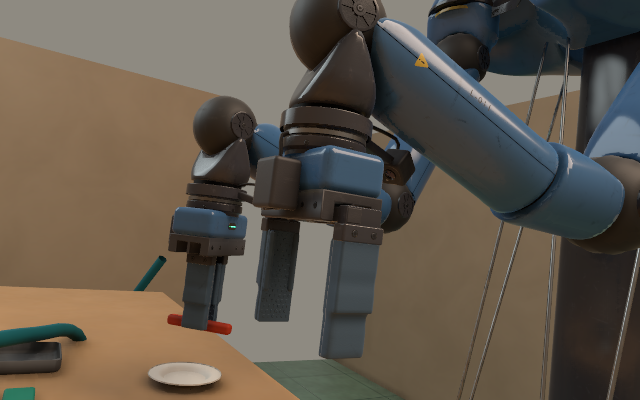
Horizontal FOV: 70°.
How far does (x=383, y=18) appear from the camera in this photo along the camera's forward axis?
32.8cm

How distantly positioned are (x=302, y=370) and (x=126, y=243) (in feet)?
4.894

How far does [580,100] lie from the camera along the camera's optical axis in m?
0.854

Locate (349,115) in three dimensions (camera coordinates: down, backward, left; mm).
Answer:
(-58, -317, -20)

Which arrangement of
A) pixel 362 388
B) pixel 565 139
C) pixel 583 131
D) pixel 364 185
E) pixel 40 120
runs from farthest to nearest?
pixel 362 388, pixel 40 120, pixel 565 139, pixel 583 131, pixel 364 185

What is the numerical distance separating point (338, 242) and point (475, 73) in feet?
2.280

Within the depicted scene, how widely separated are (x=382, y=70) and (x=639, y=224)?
27.7cm

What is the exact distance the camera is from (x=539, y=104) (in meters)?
2.364

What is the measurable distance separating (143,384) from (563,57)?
92.5 cm

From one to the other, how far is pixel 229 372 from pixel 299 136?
18.84 inches

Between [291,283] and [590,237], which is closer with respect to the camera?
[291,283]

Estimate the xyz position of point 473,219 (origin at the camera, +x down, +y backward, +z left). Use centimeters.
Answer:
(11.2, -262.4, -88.1)

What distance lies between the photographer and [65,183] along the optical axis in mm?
2562

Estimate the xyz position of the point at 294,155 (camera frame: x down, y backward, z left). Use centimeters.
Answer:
(-3.2, -33.2, 1.9)

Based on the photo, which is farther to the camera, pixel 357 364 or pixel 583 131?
pixel 357 364

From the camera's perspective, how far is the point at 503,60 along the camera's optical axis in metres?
1.025

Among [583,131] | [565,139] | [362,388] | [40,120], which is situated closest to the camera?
[583,131]

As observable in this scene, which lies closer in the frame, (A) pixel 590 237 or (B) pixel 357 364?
(A) pixel 590 237

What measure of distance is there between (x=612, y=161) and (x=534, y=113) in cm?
216.5

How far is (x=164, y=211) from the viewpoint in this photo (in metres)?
2.836

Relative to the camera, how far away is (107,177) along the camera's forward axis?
2.672 meters

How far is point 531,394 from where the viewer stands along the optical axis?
2.182 m

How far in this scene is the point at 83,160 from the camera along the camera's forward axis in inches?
102.69
